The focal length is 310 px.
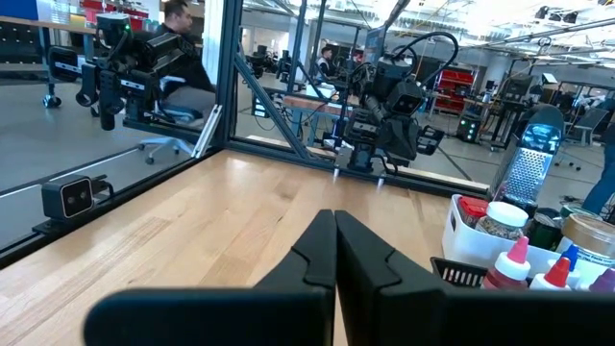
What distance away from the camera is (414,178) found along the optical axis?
2.560 ft

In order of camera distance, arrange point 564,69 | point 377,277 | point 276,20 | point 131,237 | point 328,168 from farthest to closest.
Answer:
point 564,69 → point 276,20 → point 328,168 → point 131,237 → point 377,277

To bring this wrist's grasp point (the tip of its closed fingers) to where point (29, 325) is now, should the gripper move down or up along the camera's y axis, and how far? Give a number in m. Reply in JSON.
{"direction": "down", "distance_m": 0.112}

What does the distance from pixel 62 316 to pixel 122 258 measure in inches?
3.53

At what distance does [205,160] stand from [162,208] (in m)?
0.24

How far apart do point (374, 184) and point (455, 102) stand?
4555 millimetres

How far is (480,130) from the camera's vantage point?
173.84 inches

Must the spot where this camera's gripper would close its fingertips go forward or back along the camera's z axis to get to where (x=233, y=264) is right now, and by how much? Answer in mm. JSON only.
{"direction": "forward", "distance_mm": 271}

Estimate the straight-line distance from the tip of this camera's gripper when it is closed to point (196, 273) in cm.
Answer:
29.7

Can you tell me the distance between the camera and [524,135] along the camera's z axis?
19.96 inches

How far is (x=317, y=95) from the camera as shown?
2.13 metres

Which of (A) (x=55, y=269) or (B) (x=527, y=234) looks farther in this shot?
(B) (x=527, y=234)

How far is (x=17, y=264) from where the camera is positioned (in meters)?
0.32

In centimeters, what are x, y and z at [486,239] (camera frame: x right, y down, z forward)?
(22.8, 8.6, 39.0)

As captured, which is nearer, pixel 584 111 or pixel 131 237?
pixel 131 237

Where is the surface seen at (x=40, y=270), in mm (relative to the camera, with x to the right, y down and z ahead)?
(-274, 103, 320)

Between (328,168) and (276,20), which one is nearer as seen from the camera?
(328,168)

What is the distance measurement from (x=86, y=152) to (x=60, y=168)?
1.381ft

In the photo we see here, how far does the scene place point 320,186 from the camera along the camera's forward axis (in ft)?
2.18

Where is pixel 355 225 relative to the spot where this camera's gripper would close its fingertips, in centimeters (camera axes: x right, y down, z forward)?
(0.4, -0.3, -1.8)

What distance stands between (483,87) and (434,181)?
462.2cm

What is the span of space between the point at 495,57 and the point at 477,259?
16.530 feet

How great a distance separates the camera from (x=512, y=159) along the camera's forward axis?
52.1 cm

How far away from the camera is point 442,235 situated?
1.788 feet

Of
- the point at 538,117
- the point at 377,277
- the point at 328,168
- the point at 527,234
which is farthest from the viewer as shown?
the point at 328,168

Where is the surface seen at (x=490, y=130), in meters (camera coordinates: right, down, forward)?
(2.661, -0.588, 4.458)

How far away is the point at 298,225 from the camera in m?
0.50
